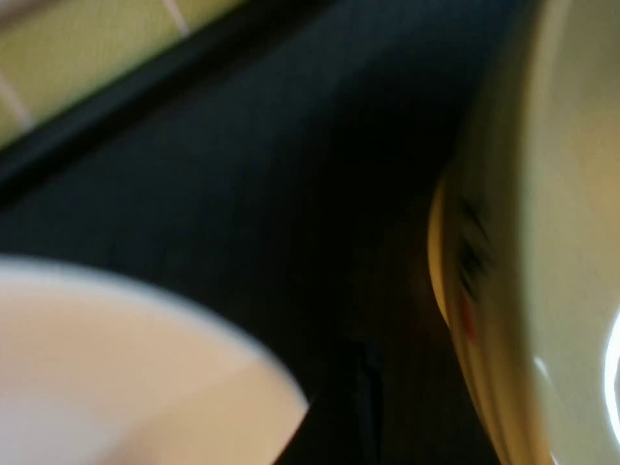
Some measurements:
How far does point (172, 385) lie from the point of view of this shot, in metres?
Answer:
Around 0.142 m.
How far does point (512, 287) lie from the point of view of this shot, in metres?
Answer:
Around 0.123 m.
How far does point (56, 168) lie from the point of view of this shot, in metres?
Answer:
Around 0.142 m.
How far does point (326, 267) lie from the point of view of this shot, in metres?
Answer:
Around 0.190 m.
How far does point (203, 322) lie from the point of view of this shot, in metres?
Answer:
Around 0.136 m.
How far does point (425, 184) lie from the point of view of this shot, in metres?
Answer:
Around 0.217 m.
